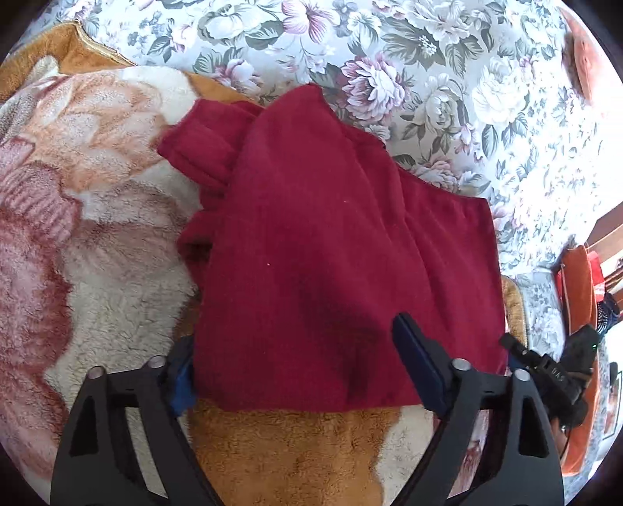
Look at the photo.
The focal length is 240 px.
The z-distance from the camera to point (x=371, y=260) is 146 mm.
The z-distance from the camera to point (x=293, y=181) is 134 mm.
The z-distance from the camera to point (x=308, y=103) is 172 mm.
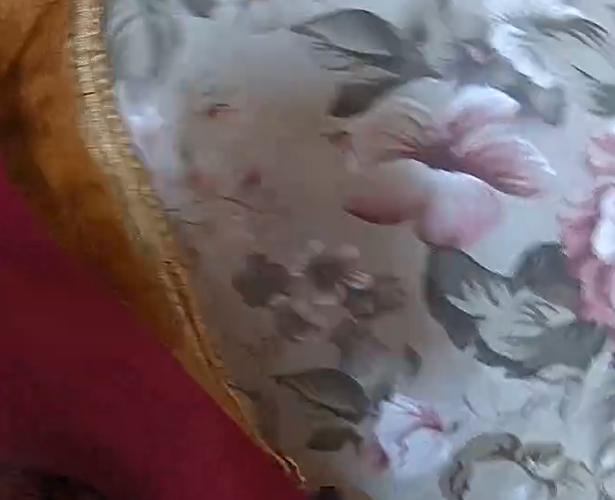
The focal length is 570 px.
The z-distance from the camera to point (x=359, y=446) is 208 mm.
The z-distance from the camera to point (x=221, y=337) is 209 mm.
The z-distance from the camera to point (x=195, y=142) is 192 mm.
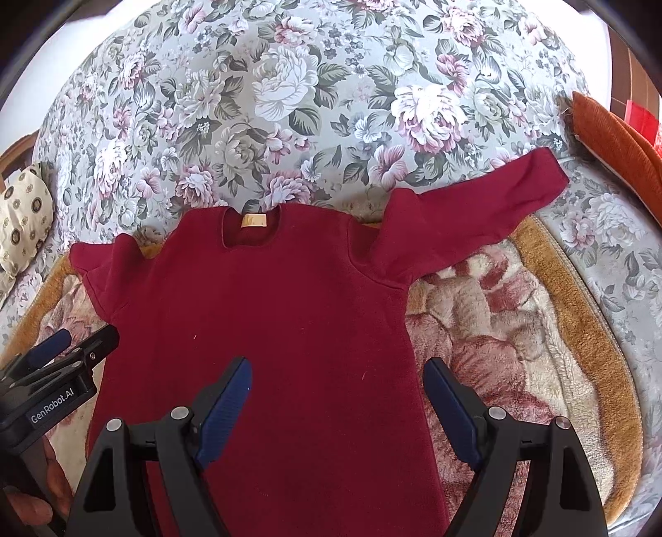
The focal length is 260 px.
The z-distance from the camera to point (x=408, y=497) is 126 mm.
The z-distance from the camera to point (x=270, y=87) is 288 mm.
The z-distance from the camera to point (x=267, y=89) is 290 mm.
